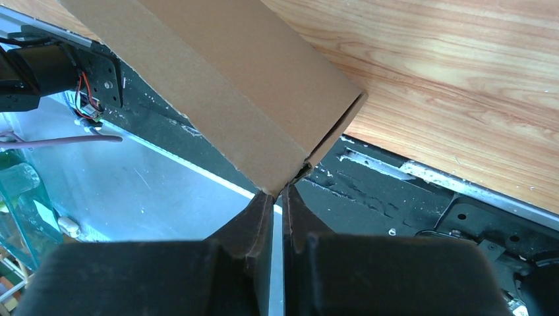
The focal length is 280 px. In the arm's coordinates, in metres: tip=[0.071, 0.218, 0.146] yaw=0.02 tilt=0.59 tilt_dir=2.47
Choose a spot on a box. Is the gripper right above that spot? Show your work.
Box: pixel (231, 86)
Where the gripper would land: (342, 109)
Offset right in the image ≈ -0.021 m
Offset up in the image ≈ 0.051 m
Image right, in the arm's axes = (cos(yaw), sin(yaw)) = (cos(0.02), sin(0.02)) = (1.000, 0.020)
Image up, in the arm's axes = (-sin(yaw), cos(yaw)) = (-0.020, 1.000)
Move = offset right × image right + offset up × image up = -0.021 × (1.000, 0.020) + 0.051 × (-0.020, 1.000) = (-0.022, 0.051) m
Target = tip + move = (0.071, 0.218) + (-0.022, 0.051) = (0.049, 0.269) m
Length of the move = √((-0.022)² + 0.051²) = 0.056 m
Lined up (within 0.02 m)? 0.056 ≥ 0.02, so no
